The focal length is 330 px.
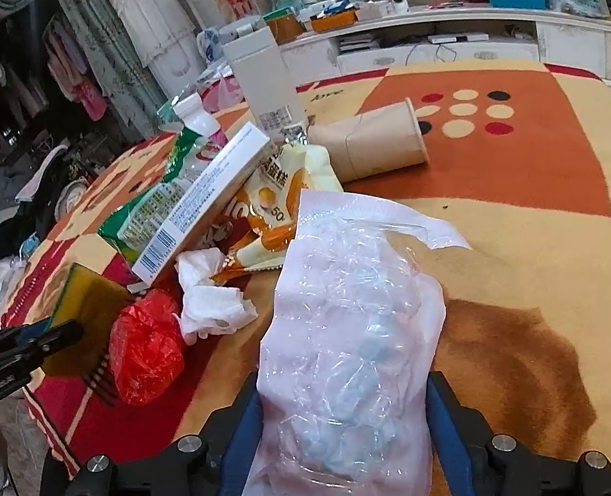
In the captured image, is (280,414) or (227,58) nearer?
(280,414)

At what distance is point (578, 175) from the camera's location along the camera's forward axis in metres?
0.186

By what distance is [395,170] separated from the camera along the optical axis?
261mm

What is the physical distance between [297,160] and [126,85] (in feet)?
8.346

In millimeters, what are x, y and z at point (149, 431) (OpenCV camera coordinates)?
(-111, 119, 180)

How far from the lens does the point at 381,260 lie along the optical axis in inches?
4.04

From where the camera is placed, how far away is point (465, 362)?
0.136 metres

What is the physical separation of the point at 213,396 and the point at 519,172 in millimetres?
267

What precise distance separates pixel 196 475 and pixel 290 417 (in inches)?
1.24

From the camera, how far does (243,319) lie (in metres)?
0.191

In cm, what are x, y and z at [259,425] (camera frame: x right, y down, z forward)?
(-1.5, 5.1, 8.6)

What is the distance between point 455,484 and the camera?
57mm

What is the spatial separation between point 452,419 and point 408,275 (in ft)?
0.156

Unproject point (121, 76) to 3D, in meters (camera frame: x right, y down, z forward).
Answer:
(-1.389, -1.330, 1.949)

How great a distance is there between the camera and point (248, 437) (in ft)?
0.262

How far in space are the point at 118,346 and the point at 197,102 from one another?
34.4 centimetres

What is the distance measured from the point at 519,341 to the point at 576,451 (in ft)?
0.205

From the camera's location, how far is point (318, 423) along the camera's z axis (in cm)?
7.8

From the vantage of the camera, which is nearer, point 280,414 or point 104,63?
point 280,414

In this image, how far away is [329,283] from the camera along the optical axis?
99 millimetres

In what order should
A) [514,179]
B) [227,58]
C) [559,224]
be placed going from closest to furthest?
[559,224] < [514,179] < [227,58]

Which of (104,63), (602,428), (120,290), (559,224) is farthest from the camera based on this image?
(104,63)

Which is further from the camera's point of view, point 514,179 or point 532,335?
point 514,179
